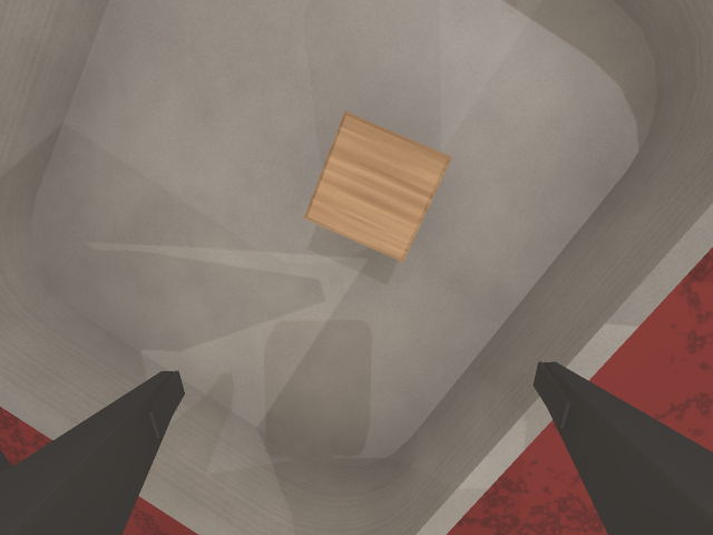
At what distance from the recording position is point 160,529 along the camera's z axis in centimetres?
19.5

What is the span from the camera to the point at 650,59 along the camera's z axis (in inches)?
4.79

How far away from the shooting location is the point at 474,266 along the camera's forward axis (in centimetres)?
14.3

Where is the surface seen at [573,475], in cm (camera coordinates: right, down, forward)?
(9.2, 8.8, 15.9)

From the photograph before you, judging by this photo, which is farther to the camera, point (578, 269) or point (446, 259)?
point (446, 259)

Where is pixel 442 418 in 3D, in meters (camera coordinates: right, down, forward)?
(0.033, 0.058, 0.145)

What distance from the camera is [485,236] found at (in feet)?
0.46

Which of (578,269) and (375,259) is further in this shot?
(375,259)

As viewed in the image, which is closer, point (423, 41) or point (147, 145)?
point (423, 41)

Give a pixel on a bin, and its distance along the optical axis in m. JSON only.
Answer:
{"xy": [302, 317], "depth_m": 0.156}

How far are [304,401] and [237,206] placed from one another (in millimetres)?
88

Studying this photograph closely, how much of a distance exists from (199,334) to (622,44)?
191 mm

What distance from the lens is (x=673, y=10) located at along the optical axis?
4.18 inches

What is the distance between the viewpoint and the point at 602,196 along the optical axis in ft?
0.43

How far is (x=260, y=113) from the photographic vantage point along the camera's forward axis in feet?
0.46

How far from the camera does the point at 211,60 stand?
0.458ft

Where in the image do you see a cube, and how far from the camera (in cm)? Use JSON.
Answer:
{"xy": [375, 186], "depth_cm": 10.9}

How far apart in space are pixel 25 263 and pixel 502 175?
200 mm

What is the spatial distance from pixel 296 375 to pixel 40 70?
14.8 cm
